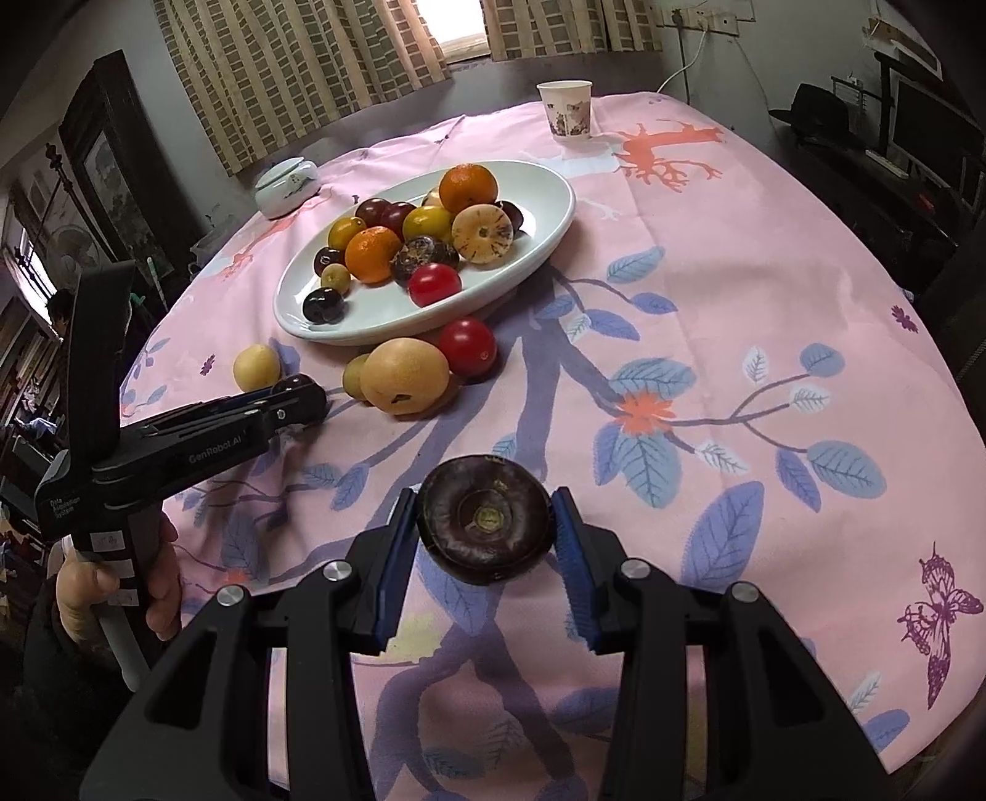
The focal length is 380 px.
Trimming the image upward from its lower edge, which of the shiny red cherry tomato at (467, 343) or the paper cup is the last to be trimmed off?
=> The paper cup
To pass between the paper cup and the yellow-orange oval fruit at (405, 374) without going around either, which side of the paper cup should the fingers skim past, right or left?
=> Left
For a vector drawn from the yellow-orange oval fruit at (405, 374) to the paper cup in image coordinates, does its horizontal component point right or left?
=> Right
